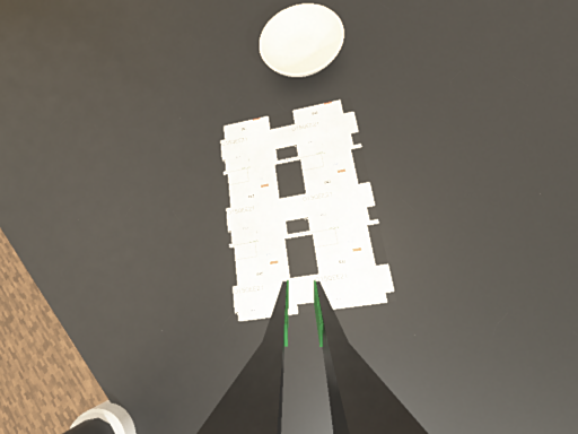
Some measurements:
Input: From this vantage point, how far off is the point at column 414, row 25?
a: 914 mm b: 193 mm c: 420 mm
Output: c: 420 mm
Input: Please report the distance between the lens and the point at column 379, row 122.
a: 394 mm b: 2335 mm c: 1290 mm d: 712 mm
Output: a: 394 mm
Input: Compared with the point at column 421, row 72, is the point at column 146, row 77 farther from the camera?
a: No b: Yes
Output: b: Yes
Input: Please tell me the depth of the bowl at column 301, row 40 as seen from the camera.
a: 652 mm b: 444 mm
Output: b: 444 mm
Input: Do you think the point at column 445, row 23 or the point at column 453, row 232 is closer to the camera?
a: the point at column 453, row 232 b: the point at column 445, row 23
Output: a: the point at column 453, row 232
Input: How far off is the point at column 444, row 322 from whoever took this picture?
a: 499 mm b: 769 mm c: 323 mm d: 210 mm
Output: c: 323 mm
